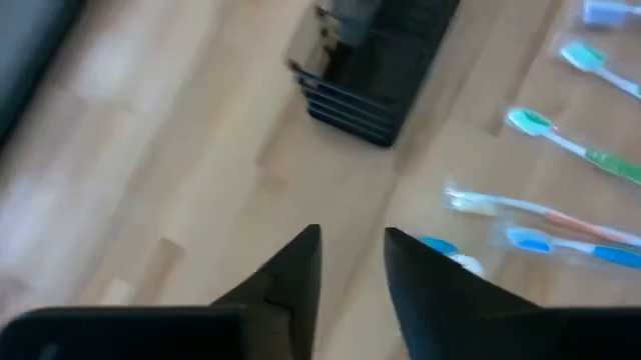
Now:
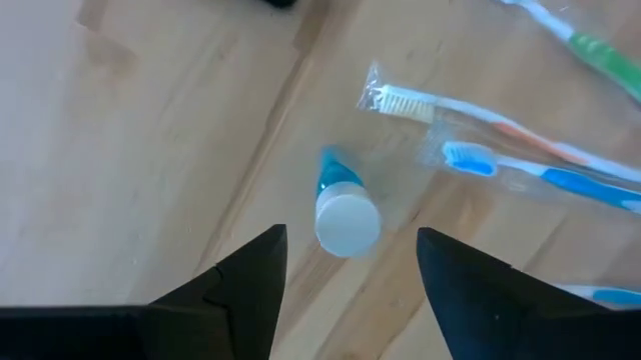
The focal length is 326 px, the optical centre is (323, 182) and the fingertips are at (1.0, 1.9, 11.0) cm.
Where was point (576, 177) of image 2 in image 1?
[621, 252]
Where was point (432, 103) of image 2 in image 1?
[494, 202]
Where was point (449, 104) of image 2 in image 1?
[507, 202]
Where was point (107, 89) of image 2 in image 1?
[268, 202]
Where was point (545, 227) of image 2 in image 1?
[609, 297]
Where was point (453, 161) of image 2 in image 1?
[517, 242]
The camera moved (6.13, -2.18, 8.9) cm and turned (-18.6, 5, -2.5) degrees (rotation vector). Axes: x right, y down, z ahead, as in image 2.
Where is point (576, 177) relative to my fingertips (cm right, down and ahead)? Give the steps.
In image 1: (621, 252)
Lens distortion: small, but the shift is too small to rely on once the turn is undone
Depth by eye: about 23.5 cm
Right of the camera: about 18.5 cm
Down from the camera: about -0.4 cm
From the fingertips = (right, down, depth) - fingertips = (18.5, -0.4, 23.5) - (1.0, 1.9, 11.0) = (17.5, -2.3, 12.5) cm
Would the fingertips close on that exact spot? no
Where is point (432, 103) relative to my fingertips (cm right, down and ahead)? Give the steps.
In image 1: (494, 202)
Lens distortion: small
With the camera's turn undone = (494, 202) rotated by (18.6, -5, 2.5) degrees = (465, 102)
Parallax in x = 465 - 432 = 33 px
Pixels from centre = 465 - 323 = 142 px
Depth = (focal length * move right - pixels from centre * move ahead) / parallax = (326 * 6.13 - 142 * 8.9) / 33 = (1998.38 - 1263.8) / 33 = 734.58 / 33 = 22.3 cm
Right of the camera = (x - centre x) * depth / focal length = (432 - 323) * 22.3 / 326 = 7.5 cm
Down from the camera = (y - centre y) * depth / focal length = (103 - 182) * 22.3 / 326 = -5.4 cm
From the fingertips = (right, down, depth) - fingertips = (7.5, -5.4, 22.3) - (1.0, 1.9, 11.0) = (6.5, -7.3, 11.3) cm
Would the fingertips close on that exact spot? no
